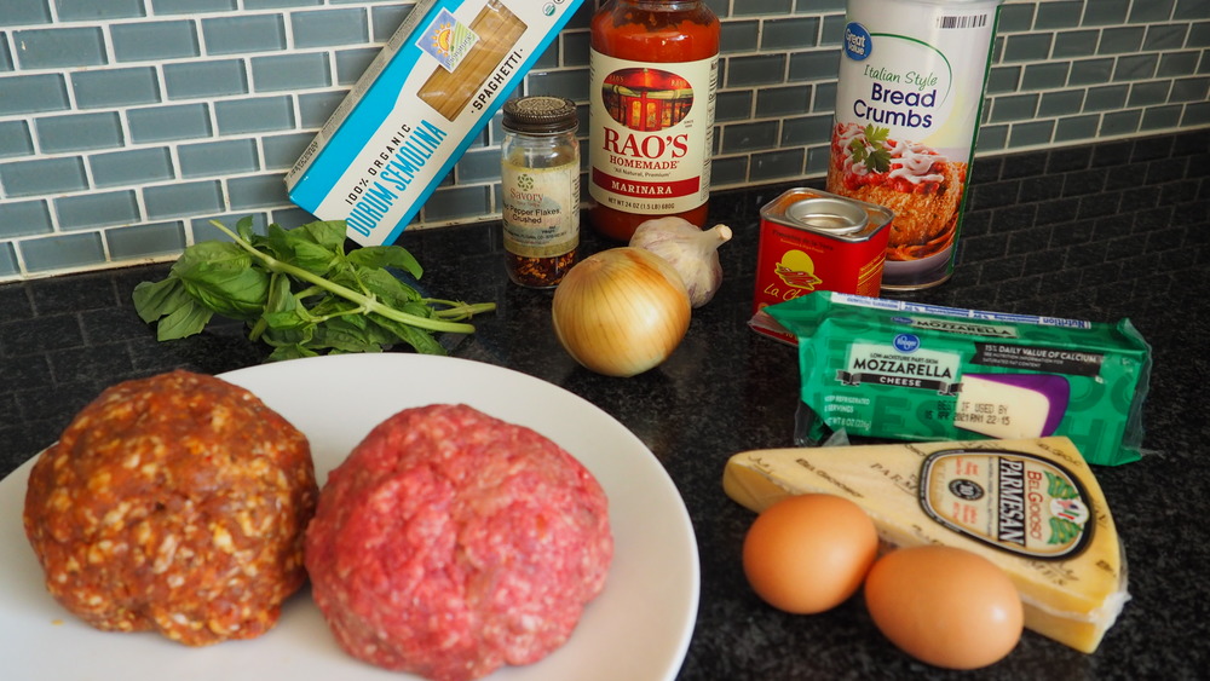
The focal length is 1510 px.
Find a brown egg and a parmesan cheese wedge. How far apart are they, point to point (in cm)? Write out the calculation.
Brown egg: pixel (945, 606), depth ~ 53.4 cm
Parmesan cheese wedge: pixel (973, 513), depth ~ 58.3 cm
Offset in the image plane ~ 3.5 cm
Depth offset = 58.3 - 53.4 = 4.9 cm
Total distance = sqrt(offset in the image plane**2 + depth offset**2) = sqrt(3.5**2 + 4.9**2) = 6.0 cm
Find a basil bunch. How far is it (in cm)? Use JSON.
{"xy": [300, 293], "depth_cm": 71.6}
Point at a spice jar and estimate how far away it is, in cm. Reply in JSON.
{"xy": [540, 190], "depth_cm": 76.0}
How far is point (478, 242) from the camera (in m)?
0.863
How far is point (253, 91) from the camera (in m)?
0.789
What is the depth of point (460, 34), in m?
0.770
